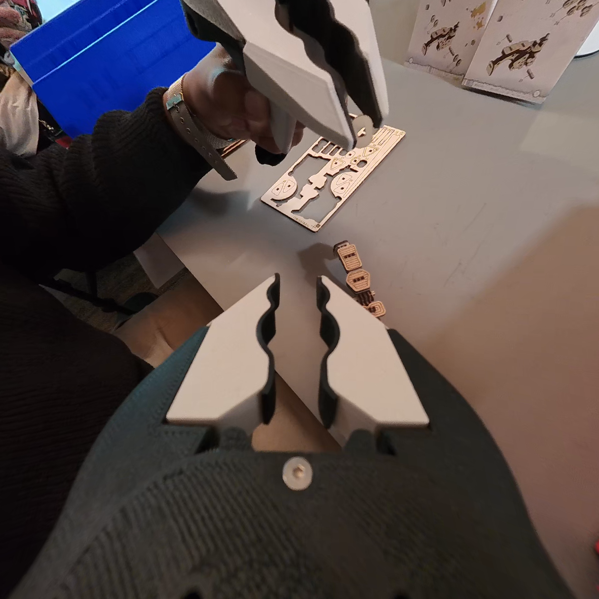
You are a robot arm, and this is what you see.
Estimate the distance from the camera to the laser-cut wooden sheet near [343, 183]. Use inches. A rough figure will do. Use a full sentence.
The range from the camera to the laser-cut wooden sheet near [343, 183] is 11 inches.
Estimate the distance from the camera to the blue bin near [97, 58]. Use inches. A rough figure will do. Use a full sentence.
The range from the camera to the blue bin near [97, 58] is 14 inches.
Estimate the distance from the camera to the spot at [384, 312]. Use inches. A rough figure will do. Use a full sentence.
The range from the camera to the spot at [384, 312] is 8 inches.
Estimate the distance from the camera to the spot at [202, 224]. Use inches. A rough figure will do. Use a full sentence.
The range from the camera to the spot at [202, 224] is 12 inches.
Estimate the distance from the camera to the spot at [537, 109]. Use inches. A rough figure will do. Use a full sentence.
The range from the camera to the spot at [537, 109] is 11 inches.
